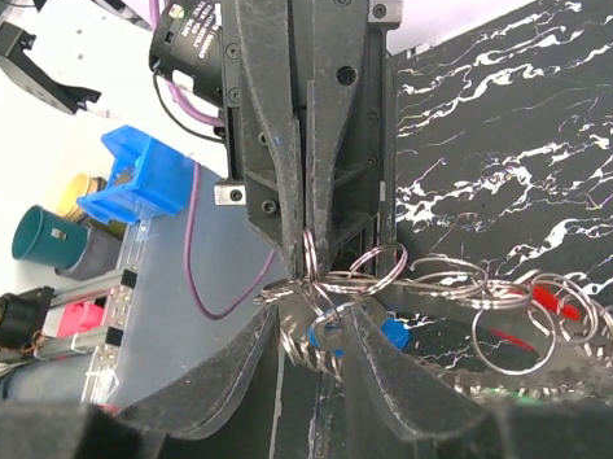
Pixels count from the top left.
Estimate the camera's range to the spot at pixel column 446, row 345. 0.499 metres
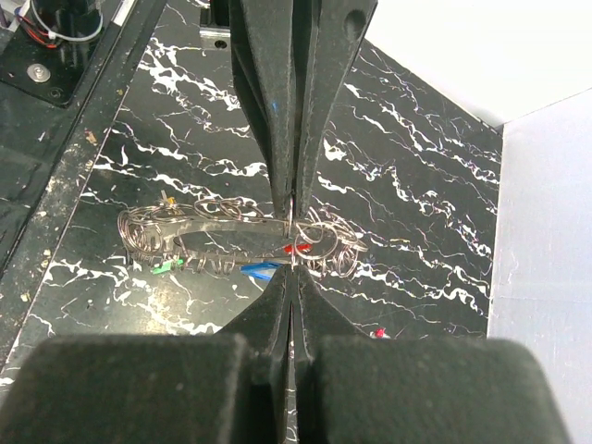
Estimate the camera's range to the spot at pixel column 338, row 123. 0.575 metres
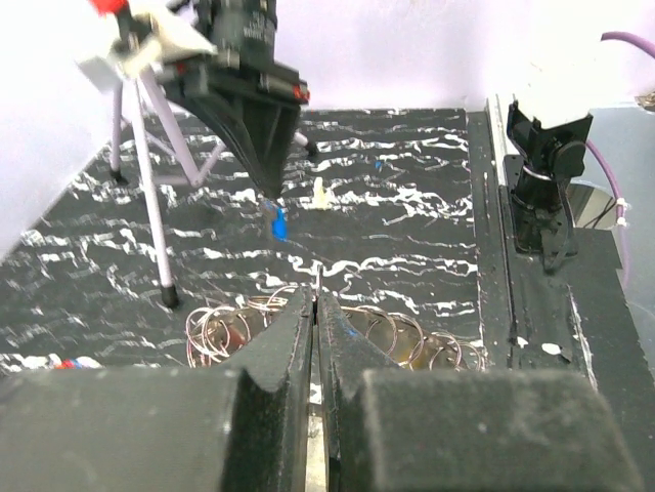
Estimate the camera's range to the spot at pixel column 463, row 269. 0.496 metres
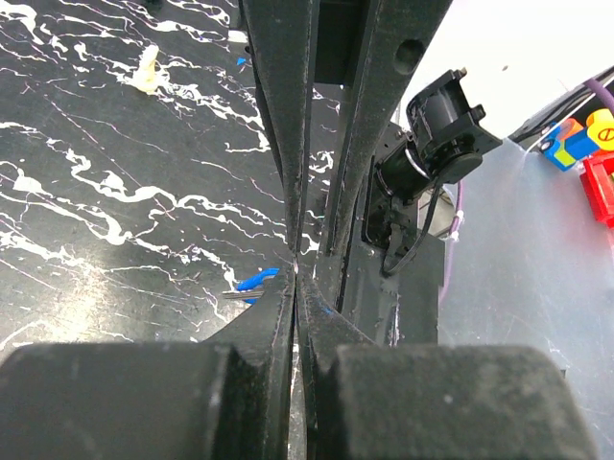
Estimate the camera's range to the spot at pixel column 405, row 76. 0.110 metres
